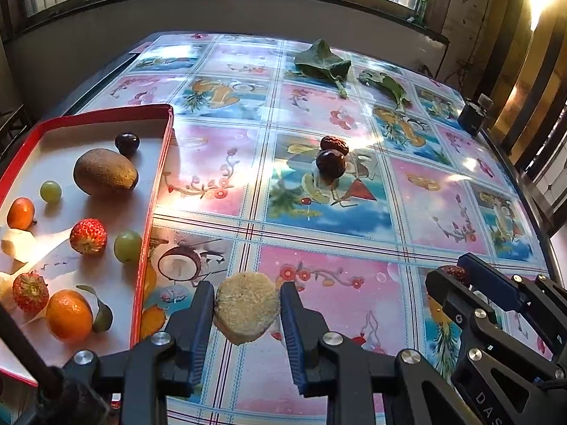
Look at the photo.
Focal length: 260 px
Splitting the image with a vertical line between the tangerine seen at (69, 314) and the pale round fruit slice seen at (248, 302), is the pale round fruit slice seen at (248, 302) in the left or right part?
right
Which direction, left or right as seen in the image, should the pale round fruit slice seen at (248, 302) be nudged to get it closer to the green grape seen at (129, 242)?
left
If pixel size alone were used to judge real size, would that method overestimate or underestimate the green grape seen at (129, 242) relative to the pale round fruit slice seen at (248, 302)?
underestimate
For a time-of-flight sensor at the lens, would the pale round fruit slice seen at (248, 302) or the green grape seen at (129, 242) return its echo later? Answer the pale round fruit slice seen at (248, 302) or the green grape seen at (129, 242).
the green grape
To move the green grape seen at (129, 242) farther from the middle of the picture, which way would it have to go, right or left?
left
